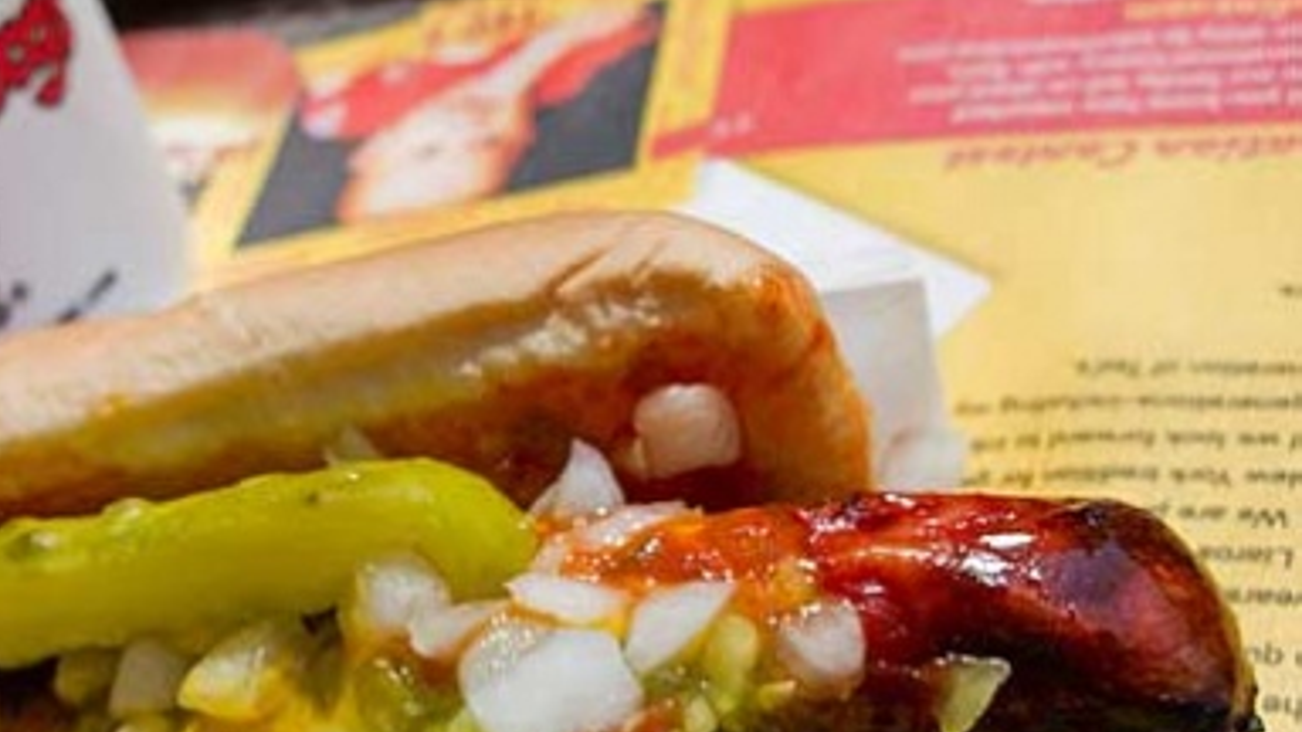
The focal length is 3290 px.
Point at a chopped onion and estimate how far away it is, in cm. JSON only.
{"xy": [547, 686], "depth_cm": 27.4}
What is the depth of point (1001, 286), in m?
0.343
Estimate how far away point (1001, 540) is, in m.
0.269
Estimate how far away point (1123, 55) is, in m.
0.362
